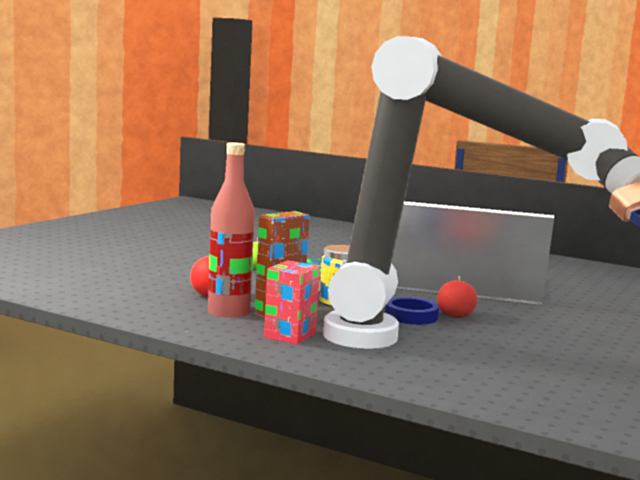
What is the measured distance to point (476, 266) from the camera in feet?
5.837

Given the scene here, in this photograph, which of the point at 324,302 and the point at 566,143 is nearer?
the point at 566,143

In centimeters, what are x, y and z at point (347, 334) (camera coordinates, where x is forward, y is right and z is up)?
(146.1, 4.4, -15.2)

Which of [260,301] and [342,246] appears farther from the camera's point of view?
[342,246]

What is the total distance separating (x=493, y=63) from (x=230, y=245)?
4.241 metres

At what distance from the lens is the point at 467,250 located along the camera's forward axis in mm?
1762

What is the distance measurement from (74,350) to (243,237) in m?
2.043

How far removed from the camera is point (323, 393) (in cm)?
132.5

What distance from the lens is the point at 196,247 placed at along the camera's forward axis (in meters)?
2.122

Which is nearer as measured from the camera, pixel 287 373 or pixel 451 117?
pixel 287 373

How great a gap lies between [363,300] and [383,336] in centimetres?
6.9

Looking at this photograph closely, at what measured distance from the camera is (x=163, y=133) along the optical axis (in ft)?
15.588

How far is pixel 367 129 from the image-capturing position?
17.175 feet

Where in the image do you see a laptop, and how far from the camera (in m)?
(473, 251), 1.760 m

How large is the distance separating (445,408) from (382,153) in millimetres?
413

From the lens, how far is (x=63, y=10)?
4421mm

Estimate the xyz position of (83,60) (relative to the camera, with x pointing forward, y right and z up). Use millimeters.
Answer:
(4508, -1175, 892)

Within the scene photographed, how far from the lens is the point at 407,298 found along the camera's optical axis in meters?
1.698
